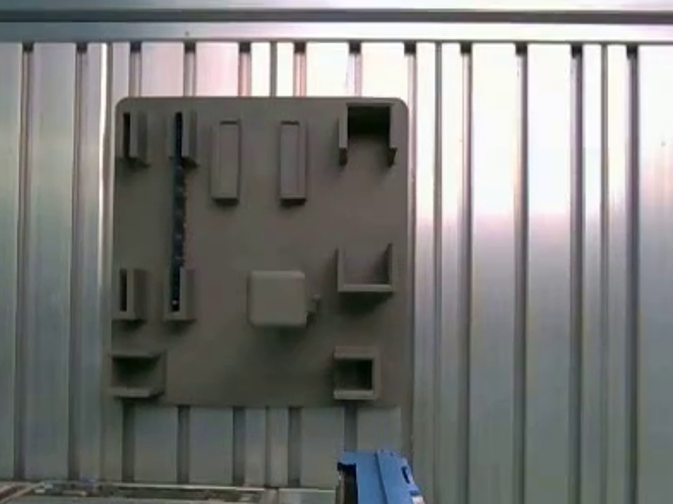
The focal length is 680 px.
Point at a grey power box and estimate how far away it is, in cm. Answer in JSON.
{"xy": [264, 278], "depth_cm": 33.8}
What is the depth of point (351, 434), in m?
0.48
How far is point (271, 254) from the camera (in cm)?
47.3
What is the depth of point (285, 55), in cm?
48.5
